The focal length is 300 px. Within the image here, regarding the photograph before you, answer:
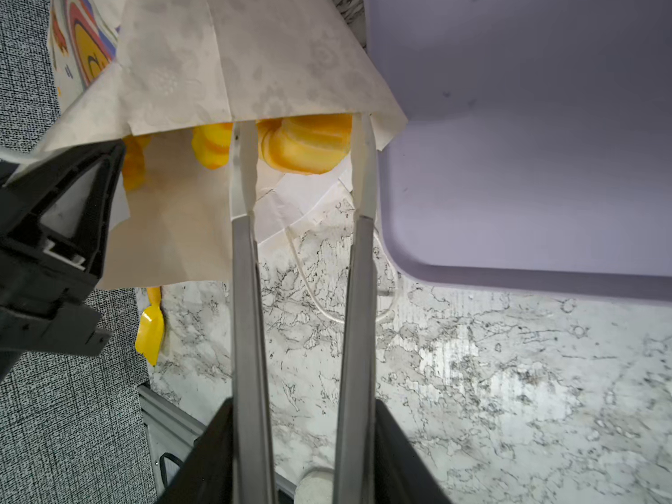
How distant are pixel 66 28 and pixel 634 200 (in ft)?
1.090

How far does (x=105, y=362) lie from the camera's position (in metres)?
0.518

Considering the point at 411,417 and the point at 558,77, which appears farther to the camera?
the point at 411,417

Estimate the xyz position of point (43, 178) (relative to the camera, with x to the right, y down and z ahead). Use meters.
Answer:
(-0.132, -0.031, 0.122)

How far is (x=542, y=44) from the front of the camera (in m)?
0.160

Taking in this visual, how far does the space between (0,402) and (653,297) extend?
2.374ft

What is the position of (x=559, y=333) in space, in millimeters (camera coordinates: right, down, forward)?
(122, 42, 181)

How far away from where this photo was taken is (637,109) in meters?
0.148

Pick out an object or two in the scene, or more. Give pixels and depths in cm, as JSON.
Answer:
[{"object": "purple tray", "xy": [587, 126], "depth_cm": 15.7}, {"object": "tabletop", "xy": [494, 382], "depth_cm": 20.4}]

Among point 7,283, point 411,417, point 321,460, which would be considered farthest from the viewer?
point 321,460

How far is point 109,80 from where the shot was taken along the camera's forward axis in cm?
10.0

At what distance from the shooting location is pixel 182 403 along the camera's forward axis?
0.461 metres

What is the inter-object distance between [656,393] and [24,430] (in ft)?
2.372

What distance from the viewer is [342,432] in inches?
2.91

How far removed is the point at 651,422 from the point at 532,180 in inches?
4.93

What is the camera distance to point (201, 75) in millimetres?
104

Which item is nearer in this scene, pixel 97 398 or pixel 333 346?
pixel 333 346

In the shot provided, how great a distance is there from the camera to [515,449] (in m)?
0.204
